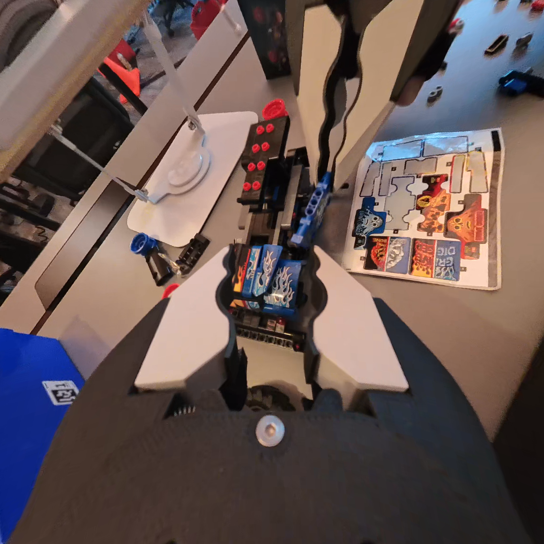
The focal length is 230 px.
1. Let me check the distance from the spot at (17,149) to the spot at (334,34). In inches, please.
9.9 inches.
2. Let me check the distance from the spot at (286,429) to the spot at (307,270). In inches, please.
6.7 inches.
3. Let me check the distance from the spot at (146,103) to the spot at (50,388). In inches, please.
118.4 inches.
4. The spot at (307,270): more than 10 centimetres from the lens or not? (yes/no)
Yes.
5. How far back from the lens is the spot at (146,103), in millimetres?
2350 millimetres.
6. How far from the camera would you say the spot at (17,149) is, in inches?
7.3 inches.
